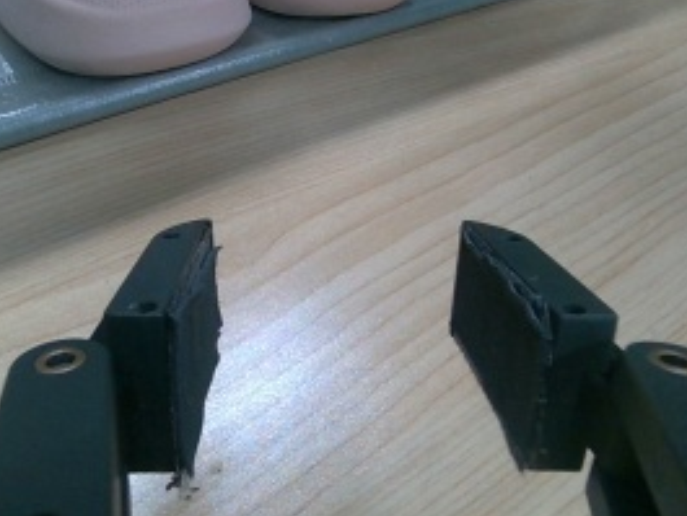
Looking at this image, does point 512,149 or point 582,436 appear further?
point 512,149

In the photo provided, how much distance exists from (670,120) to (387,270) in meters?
0.18

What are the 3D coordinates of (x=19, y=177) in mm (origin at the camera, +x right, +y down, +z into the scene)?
(-102, -25, 168)

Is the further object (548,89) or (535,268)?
(548,89)

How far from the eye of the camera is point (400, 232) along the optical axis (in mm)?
195

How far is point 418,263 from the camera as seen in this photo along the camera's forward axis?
0.19 meters

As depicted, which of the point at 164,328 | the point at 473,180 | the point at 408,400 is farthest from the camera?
the point at 473,180

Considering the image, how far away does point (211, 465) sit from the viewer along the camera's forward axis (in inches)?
5.33

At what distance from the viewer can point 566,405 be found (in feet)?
0.27

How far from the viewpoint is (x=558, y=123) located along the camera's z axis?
254 millimetres

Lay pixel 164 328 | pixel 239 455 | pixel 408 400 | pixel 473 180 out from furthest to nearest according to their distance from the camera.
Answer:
1. pixel 473 180
2. pixel 408 400
3. pixel 239 455
4. pixel 164 328

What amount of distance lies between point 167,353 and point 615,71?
286 millimetres

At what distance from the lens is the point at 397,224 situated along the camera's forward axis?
0.20 m

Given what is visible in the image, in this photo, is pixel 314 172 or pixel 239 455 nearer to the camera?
pixel 239 455

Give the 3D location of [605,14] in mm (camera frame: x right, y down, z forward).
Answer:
(143, -134, 324)

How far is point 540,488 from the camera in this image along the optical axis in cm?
15.4

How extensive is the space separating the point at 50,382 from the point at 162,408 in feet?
0.06

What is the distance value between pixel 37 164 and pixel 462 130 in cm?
16.0

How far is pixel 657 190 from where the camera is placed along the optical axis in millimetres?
243

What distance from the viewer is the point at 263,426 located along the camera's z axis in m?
0.14

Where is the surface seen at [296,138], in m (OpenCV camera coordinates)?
(-0.018, -0.044, 0.209)

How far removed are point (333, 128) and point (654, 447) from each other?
0.17 m

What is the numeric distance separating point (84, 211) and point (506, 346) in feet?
0.44
